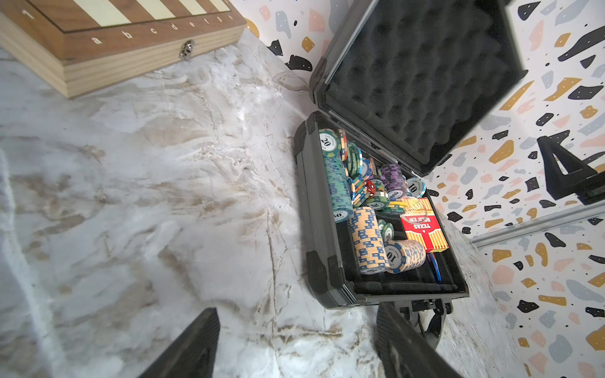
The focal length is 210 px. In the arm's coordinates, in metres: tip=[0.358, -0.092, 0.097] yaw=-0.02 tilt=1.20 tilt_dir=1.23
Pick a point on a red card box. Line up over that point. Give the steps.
Red card box: pixel (423, 228)
Where the gripper would land: (222, 332)
Error right in the image ≈ 0.293 m
Error up in the image ≈ 0.151 m
Image right, in the arm's axes = (cos(yaw), sin(yaw)) = (cos(-0.02), sin(-0.02)) = (1.000, -0.020)
Image up, in the arm's axes = (-sin(yaw), cos(yaw)) = (0.020, 1.000)
Move = error right × image right + error up × image up = 0.293 × (1.000, -0.020) + 0.151 × (0.020, 1.000) = (0.296, 0.145) m
New position = tip + move = (0.358, -0.092) + (0.296, 0.145) = (0.654, 0.053) m
Distance to move = √(0.296² + 0.145²) = 0.330 m
Already lined up (within 0.02 m)? 0.330 ≥ 0.02, so no
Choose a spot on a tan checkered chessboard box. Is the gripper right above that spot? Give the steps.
Tan checkered chessboard box: pixel (114, 42)
Where the gripper would land: (222, 332)
Error right in the image ≈ -0.131 m
Error up in the image ≈ 0.163 m
Image right, in the arm's axes = (cos(yaw), sin(yaw)) = (cos(-0.02), sin(-0.02)) = (1.000, -0.020)
Image up, in the arm's axes = (-sin(yaw), cos(yaw)) = (0.020, 1.000)
Move = error right × image right + error up × image up = -0.131 × (1.000, -0.020) + 0.163 × (0.020, 1.000) = (-0.128, 0.166) m
New position = tip + move = (0.358, -0.092) + (-0.128, 0.166) = (0.230, 0.074) m
Distance to move = √((-0.128)² + 0.166²) = 0.210 m
Lined up (within 0.02 m)? 0.210 ≥ 0.02, so no
